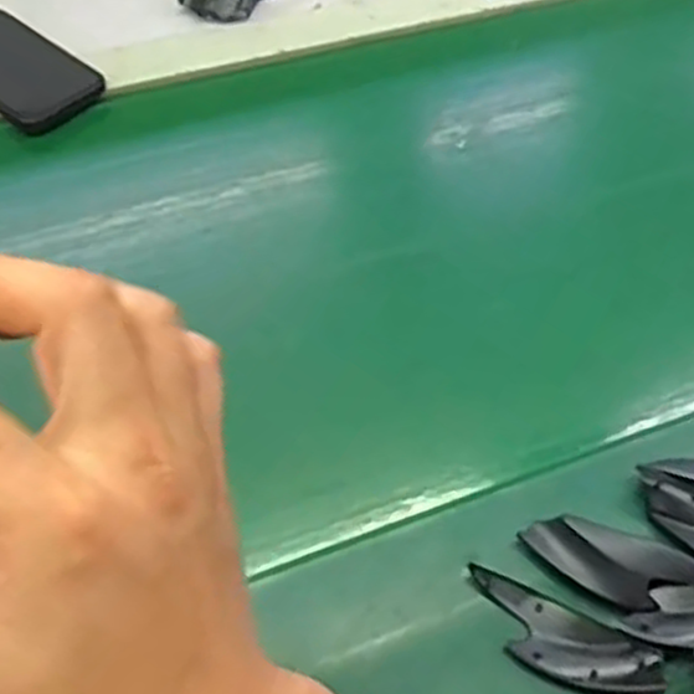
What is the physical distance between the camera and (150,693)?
0.771 feet

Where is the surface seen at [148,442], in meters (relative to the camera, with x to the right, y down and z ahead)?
(-0.050, 0.023, 0.241)

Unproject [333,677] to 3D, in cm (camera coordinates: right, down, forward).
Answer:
(-0.5, 15.4, 45.8)

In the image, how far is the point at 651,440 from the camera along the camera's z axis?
0.520 m

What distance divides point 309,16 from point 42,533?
0.611 meters

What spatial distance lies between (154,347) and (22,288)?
1.49 inches

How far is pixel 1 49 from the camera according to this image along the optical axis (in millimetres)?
700

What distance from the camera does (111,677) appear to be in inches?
8.97

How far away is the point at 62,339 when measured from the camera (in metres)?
0.233

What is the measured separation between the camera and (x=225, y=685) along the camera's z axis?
25.3 cm

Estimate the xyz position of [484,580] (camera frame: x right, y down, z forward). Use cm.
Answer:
(7.1, 11.6, 47.7)

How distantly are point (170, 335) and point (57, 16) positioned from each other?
566mm

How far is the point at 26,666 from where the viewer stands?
22.1 centimetres

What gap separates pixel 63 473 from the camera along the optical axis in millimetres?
225

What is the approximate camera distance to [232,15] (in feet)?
2.380
